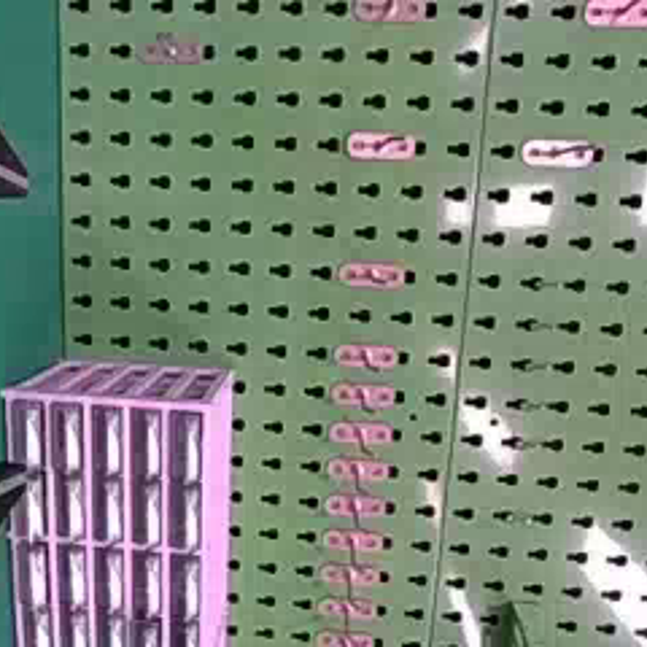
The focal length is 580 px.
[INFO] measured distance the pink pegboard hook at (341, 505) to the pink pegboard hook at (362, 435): 10.0 centimeters.
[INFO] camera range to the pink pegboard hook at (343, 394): 72.8 centimeters.
